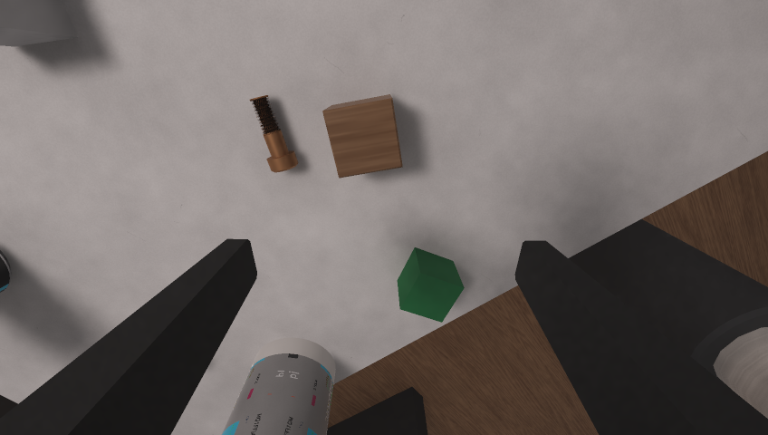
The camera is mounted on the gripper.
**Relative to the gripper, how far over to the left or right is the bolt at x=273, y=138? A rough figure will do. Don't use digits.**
Left by six centimetres

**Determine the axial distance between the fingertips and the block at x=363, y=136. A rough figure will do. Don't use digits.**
Seven centimetres

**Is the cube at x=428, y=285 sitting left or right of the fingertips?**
Right

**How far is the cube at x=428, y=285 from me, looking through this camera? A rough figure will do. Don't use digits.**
Eighteen centimetres

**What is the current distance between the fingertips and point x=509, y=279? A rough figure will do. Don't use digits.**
Sixteen centimetres

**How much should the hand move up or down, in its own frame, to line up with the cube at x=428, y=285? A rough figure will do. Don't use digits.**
Down by seven centimetres

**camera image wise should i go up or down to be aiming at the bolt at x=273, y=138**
Up

